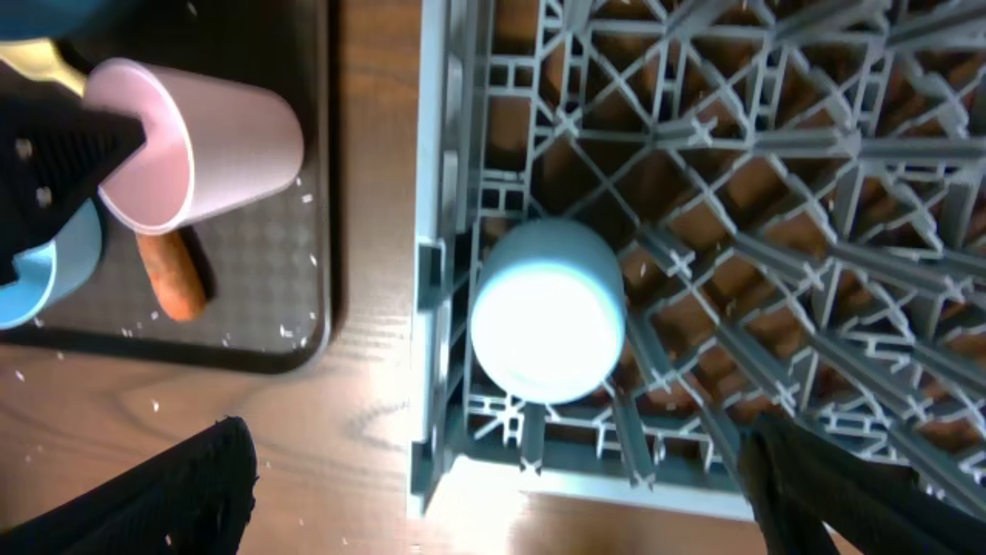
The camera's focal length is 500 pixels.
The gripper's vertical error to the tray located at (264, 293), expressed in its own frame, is 0.08 metres down.
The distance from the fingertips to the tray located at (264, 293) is 0.28 metres.
